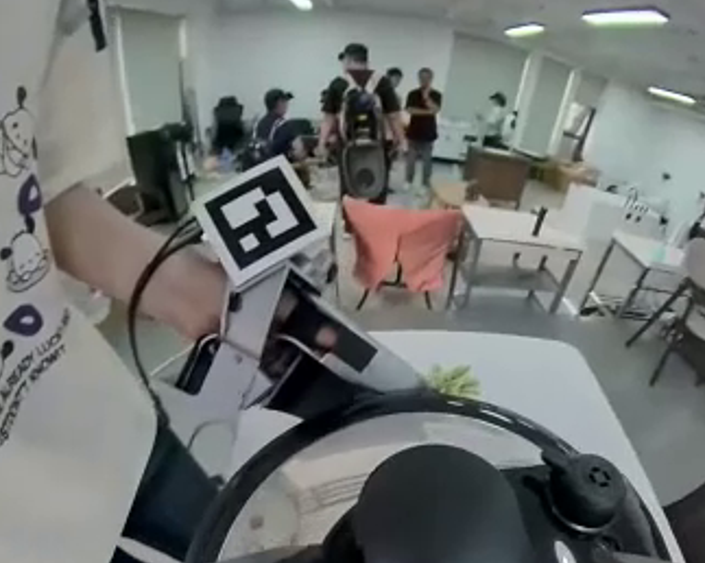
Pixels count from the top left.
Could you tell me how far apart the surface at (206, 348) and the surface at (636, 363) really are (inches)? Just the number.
89.7
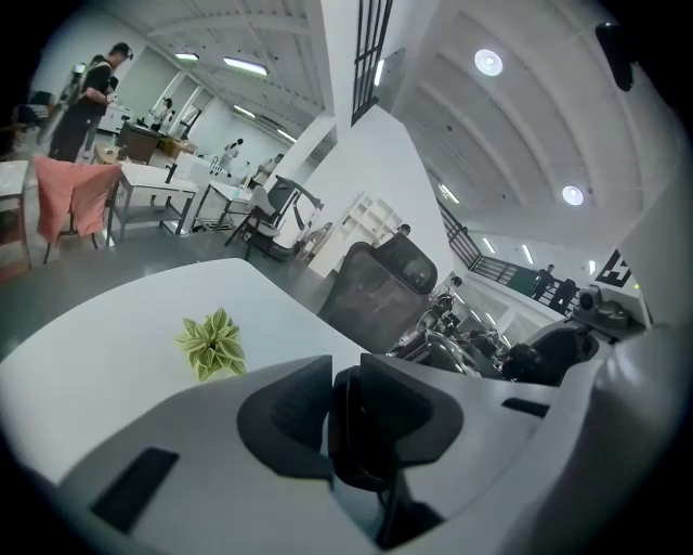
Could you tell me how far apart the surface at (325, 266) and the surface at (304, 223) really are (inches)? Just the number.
40.9
